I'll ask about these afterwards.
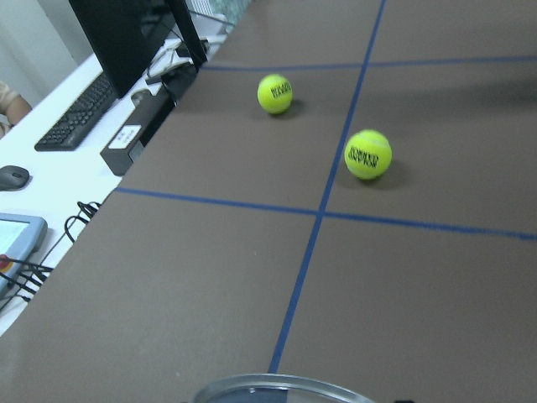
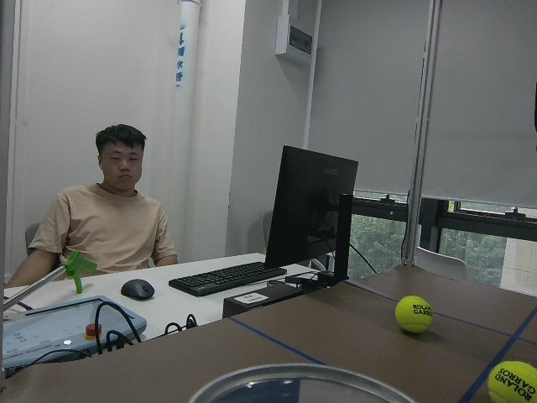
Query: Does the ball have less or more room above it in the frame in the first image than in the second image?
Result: less
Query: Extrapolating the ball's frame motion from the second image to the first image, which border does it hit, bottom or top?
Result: top
